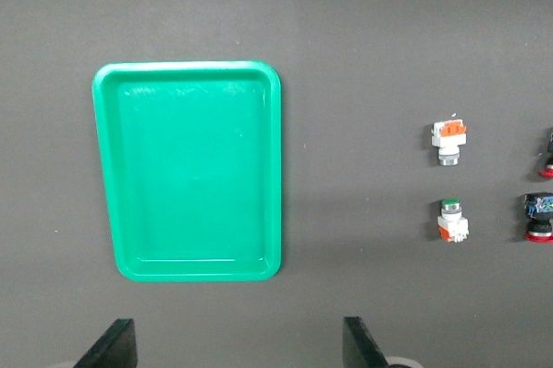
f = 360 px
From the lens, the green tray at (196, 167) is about five hundred forty-nine millimetres away.
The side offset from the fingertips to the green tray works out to ninety-three millimetres to the left.
